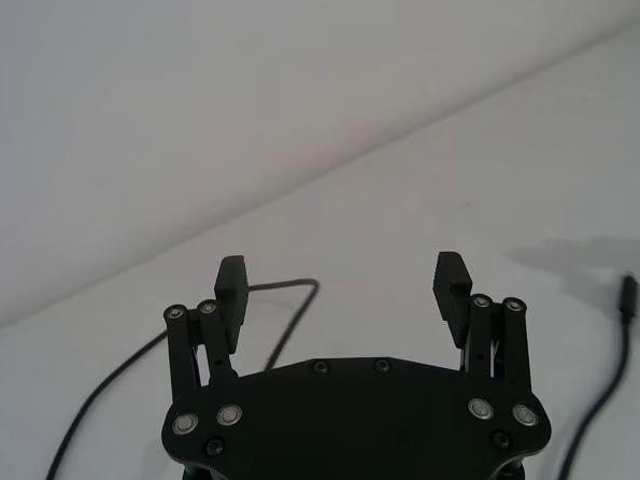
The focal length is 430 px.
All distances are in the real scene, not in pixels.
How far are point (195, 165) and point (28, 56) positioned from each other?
0.176 metres

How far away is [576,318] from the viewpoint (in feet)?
0.996

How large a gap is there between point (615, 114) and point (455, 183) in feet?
0.865

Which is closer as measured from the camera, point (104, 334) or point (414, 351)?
point (414, 351)

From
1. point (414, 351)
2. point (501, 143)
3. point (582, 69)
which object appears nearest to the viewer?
point (414, 351)

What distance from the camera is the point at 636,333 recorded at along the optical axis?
0.928ft

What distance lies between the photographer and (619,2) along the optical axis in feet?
2.580

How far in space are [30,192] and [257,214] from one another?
0.234 meters

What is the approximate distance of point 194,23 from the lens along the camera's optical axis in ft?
1.419

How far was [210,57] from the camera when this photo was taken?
0.453 m

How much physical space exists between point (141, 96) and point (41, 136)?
0.099 m

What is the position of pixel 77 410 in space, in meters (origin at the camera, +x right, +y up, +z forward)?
(-0.207, -0.146, 0.361)

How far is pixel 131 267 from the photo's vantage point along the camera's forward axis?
0.493m

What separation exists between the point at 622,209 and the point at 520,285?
0.501 ft

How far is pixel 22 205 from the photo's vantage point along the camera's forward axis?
0.406m

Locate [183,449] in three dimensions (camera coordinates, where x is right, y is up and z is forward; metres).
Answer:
(-0.030, -0.046, 0.092)

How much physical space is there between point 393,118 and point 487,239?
28.6 centimetres

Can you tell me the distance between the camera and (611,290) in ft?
1.044

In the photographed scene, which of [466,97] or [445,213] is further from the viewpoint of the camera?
[466,97]

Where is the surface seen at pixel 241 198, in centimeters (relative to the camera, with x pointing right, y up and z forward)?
(-9.7, 5.1, 52.9)

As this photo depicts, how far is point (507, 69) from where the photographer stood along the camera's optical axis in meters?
0.692

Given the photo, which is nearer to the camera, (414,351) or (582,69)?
(414,351)

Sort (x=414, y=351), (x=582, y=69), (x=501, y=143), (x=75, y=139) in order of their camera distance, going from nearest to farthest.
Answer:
(x=414, y=351) → (x=75, y=139) → (x=501, y=143) → (x=582, y=69)
